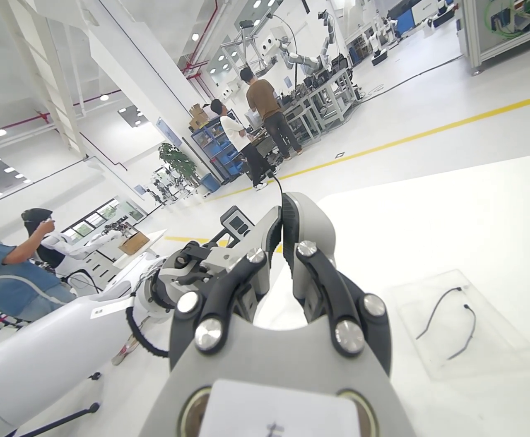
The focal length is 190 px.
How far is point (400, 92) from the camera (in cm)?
314.4
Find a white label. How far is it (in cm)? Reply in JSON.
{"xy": [240, 409], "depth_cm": 4.4}
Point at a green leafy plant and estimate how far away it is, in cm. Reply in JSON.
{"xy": [168, 152], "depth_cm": 512.2}
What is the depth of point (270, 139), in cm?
392.6
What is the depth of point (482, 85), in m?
1.901
